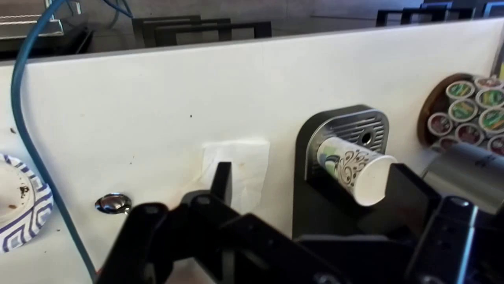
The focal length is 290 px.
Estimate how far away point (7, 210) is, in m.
0.38
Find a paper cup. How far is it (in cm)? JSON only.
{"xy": [344, 164], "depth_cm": 45.8}
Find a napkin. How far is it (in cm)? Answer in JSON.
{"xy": [248, 169], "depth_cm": 52.2}
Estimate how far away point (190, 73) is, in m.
0.41
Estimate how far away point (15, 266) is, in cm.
41.5
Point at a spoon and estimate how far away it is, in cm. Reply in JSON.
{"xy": [113, 203], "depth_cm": 42.0}
